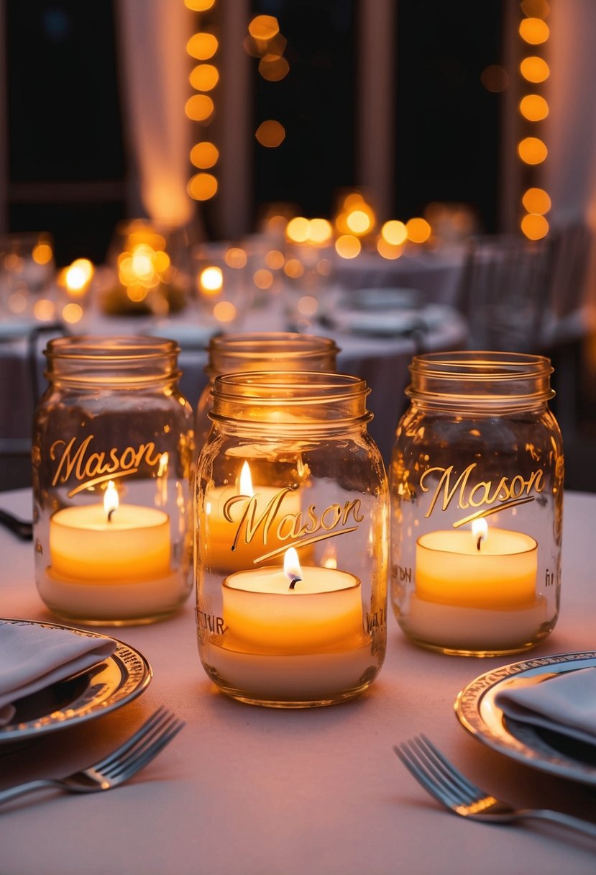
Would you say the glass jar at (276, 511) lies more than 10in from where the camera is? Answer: yes
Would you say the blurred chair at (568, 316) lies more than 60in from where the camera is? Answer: yes
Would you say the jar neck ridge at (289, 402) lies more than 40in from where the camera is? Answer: no
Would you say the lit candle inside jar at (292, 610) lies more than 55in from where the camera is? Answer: no
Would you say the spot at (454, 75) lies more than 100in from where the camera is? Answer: yes
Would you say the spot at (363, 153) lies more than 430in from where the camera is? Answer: no
